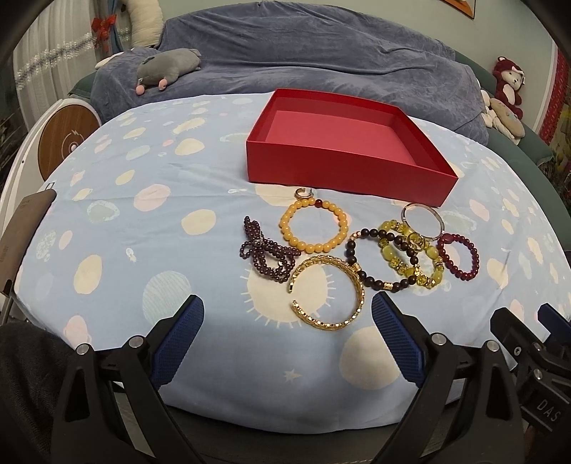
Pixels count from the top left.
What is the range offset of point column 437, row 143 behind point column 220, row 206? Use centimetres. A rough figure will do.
About 16 centimeters
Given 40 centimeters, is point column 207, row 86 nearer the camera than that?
Nope
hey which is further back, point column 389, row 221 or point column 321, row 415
Point column 389, row 221
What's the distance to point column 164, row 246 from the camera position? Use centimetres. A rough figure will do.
About 18 centimeters
